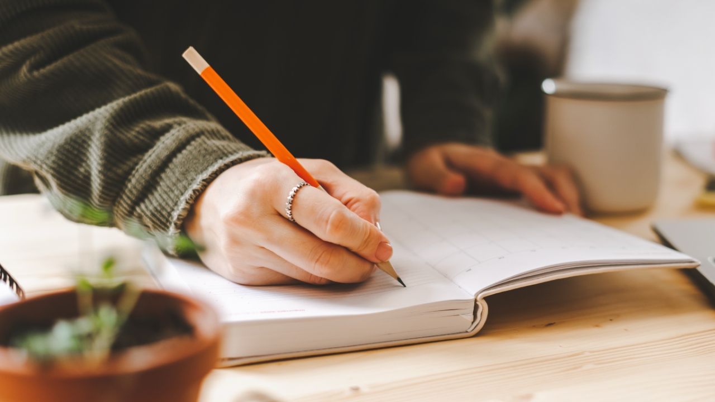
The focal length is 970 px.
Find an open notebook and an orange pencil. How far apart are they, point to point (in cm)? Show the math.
Open notebook: at (427, 268), depth ~ 49.2 cm
Orange pencil: at (260, 128), depth ~ 47.3 cm
Gap in the image plane ~ 10.9 cm
Depth gap = 49.2 - 47.3 = 1.9 cm
Total distance = sqrt(gap in the image plane**2 + depth gap**2) = sqrt(10.9**2 + 1.9**2) = 11.1 cm
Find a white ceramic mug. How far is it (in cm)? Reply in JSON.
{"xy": [607, 140], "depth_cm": 64.3}
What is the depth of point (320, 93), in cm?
79.4
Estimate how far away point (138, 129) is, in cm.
49.9
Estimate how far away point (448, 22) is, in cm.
81.5
